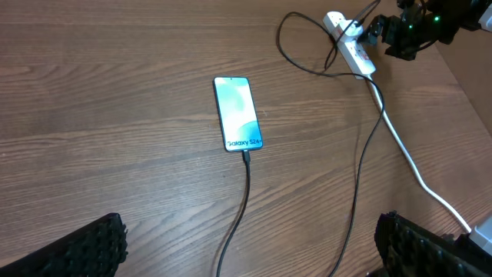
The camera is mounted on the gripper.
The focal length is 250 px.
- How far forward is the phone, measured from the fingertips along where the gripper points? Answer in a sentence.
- The phone is 0.362 metres ahead.
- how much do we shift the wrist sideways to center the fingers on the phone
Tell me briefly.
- Probably 0.009 metres to the left.
